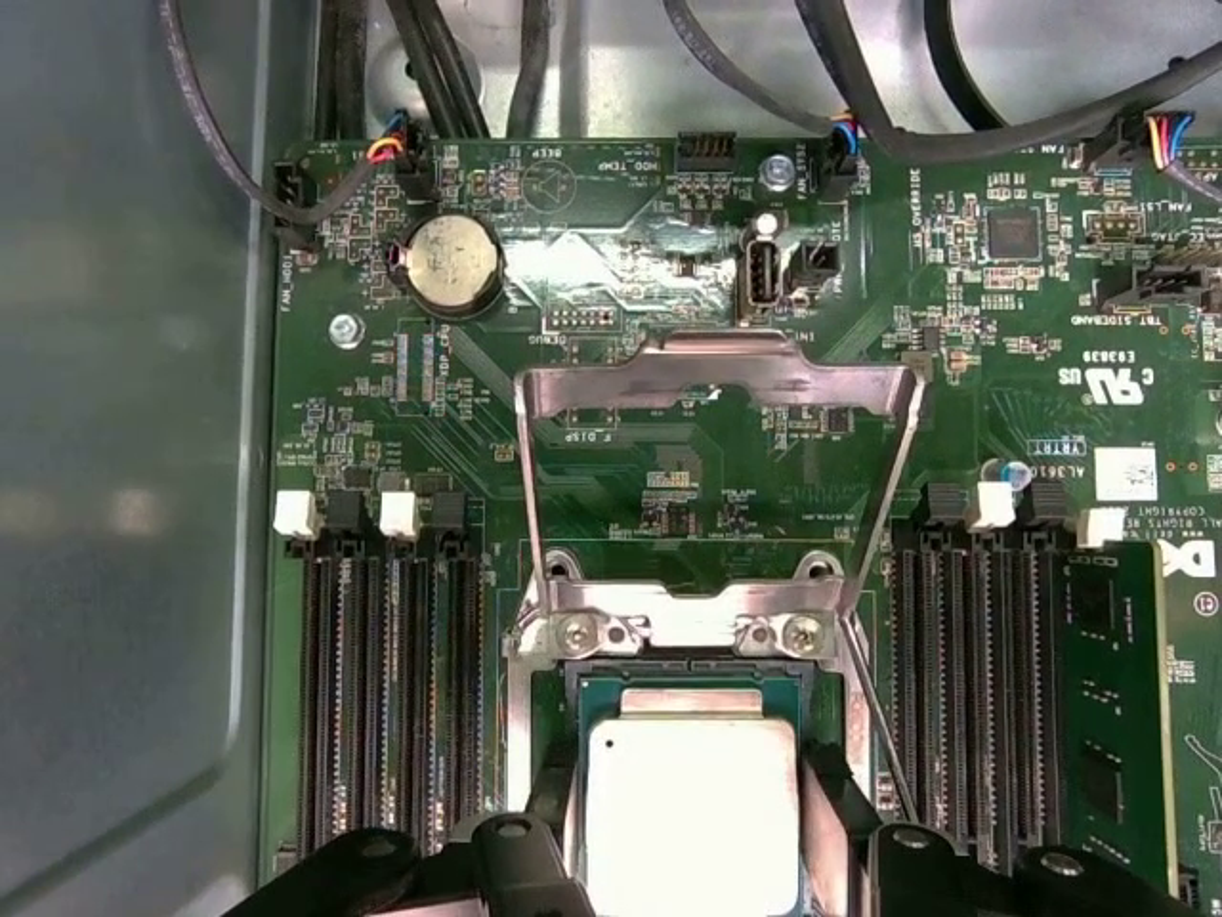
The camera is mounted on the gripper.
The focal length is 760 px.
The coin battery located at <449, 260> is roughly 0.024 m across.
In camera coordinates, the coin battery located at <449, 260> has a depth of 0.161 m.
